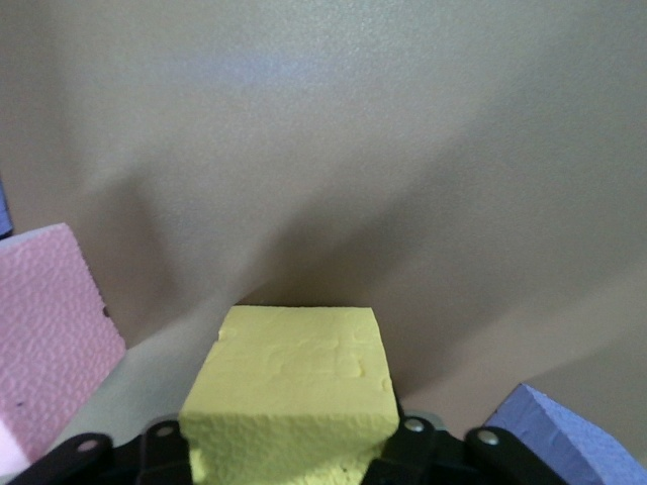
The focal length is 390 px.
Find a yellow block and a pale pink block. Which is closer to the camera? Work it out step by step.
Yellow block: at (290, 403), depth ≈ 10.8 cm
Pale pink block: at (62, 346), depth ≈ 13.2 cm
Compare the depths: 10.8 < 13.2
Closer: yellow block
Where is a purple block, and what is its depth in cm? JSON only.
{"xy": [584, 455], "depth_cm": 14.4}
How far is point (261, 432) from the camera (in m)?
0.11
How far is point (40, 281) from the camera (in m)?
0.13
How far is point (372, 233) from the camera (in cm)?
15.3
